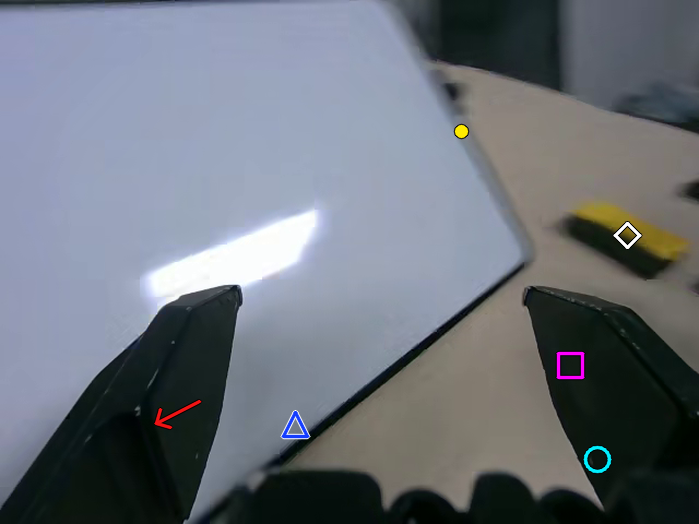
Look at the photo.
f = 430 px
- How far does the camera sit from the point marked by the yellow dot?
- 11.0 inches
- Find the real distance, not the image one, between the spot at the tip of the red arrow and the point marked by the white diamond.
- 12.8 inches
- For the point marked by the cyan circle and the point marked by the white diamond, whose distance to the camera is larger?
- The point marked by the white diamond
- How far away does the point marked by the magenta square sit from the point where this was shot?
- 3.3 inches
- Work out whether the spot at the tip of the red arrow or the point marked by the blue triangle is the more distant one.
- The point marked by the blue triangle
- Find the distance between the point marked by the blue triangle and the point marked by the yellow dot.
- 8.2 inches
